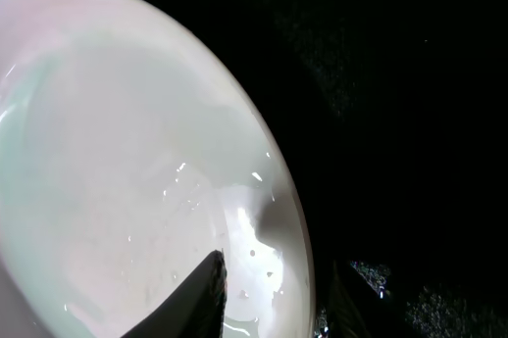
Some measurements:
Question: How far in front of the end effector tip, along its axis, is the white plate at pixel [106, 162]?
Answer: Approx. 4.1 cm

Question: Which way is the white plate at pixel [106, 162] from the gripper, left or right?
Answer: Left

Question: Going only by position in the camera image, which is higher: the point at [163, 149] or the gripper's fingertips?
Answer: The point at [163, 149]

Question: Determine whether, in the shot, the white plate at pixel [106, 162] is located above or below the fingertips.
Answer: Above

